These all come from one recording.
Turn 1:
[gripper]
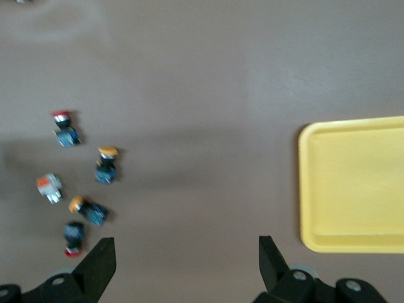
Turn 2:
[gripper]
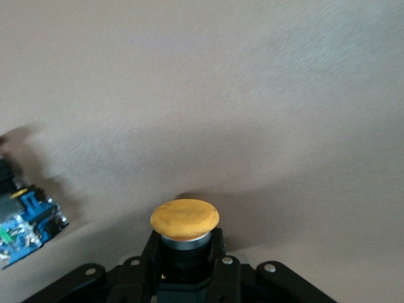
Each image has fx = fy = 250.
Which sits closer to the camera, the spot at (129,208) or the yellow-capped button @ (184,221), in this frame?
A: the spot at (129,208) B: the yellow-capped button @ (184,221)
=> B
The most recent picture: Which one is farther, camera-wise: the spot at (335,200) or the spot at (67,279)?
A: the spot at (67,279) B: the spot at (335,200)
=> B
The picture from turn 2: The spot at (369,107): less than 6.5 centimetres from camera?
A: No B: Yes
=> A
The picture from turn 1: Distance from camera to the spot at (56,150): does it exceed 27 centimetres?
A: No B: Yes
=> B
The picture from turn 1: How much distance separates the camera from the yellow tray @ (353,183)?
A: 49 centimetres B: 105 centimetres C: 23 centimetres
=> A
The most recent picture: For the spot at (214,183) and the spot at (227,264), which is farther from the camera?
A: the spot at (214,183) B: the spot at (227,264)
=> A
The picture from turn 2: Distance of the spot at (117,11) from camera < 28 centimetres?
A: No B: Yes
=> B
